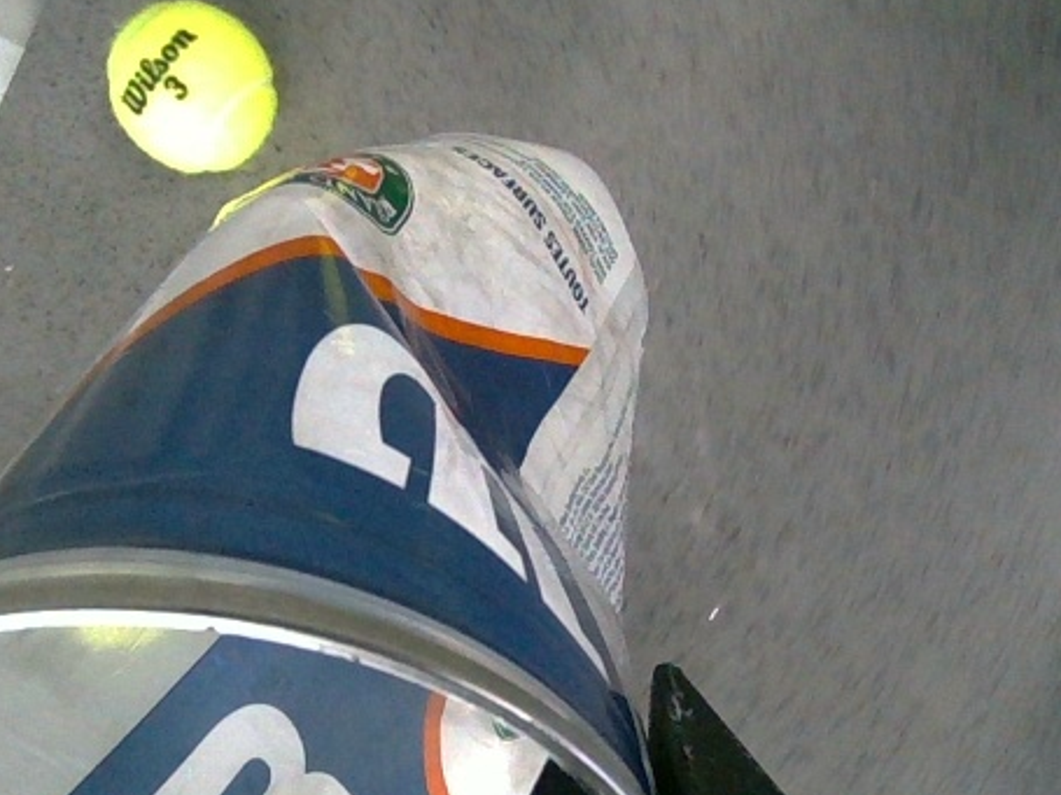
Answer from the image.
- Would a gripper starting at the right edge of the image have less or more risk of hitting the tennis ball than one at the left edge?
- Less
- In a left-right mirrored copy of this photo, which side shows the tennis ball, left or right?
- Right
